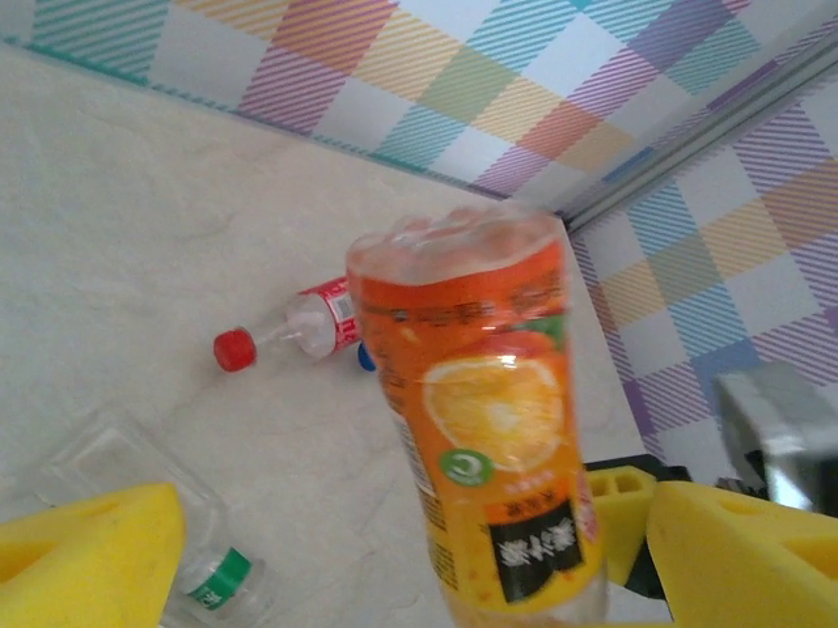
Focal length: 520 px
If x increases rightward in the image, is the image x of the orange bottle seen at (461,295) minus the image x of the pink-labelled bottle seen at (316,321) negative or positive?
positive

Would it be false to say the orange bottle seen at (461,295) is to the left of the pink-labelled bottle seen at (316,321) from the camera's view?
yes

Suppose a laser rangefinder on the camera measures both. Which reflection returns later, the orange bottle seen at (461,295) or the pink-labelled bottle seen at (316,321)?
the pink-labelled bottle

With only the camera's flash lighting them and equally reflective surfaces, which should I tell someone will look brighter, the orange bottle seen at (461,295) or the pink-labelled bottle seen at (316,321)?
the orange bottle

